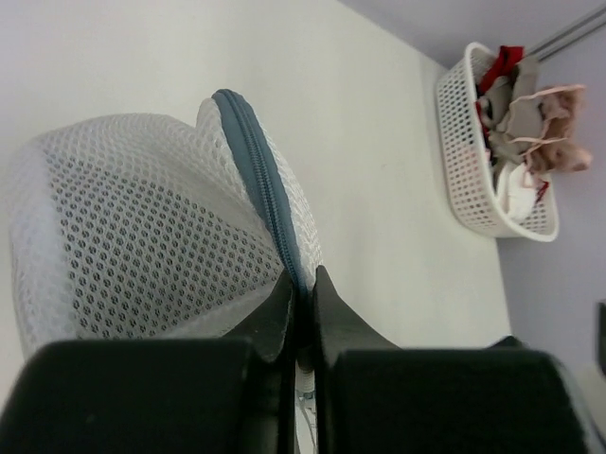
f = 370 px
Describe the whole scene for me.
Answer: A black gripper is holding a white mesh bag by its blue-grey zipper edge over a plain white surface. At the upper right, a white basket with holes in its sides holds crumpled cloth items in red, beige and pinkish tones.
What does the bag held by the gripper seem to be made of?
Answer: It seems to be made of a thin white mesh fabric.
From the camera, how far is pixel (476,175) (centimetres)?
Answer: 56.8
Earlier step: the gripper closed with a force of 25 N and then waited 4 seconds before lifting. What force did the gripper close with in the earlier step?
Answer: The gripper closed with a force of 25 N.
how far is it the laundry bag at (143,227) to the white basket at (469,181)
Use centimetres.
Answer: 53.7
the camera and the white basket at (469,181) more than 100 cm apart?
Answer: no
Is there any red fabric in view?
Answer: Yes, some red fabric is visible.
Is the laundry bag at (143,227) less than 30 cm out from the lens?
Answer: yes
